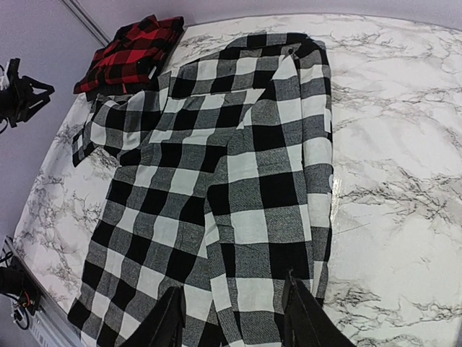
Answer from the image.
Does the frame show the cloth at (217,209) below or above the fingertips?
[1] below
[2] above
2
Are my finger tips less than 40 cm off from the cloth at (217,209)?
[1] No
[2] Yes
2
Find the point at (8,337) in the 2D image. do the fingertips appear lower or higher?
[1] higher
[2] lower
1
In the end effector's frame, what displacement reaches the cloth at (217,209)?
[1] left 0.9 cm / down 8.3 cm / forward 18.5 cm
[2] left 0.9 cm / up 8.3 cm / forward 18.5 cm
1
